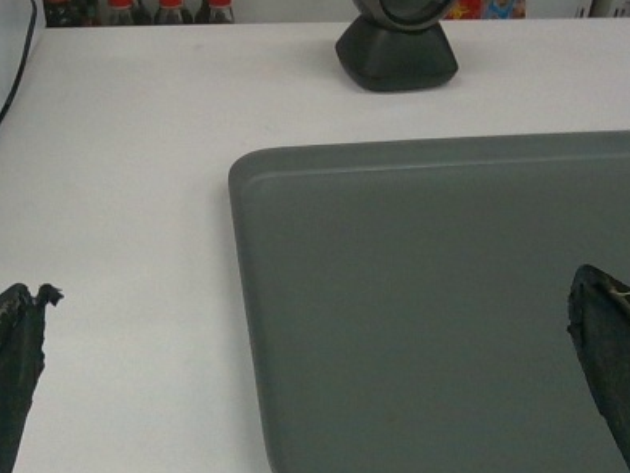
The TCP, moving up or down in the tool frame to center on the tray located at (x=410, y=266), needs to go 16.9 cm down.
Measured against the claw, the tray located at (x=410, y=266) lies right.
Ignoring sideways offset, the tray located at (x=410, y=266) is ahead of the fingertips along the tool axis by 20.3 cm.
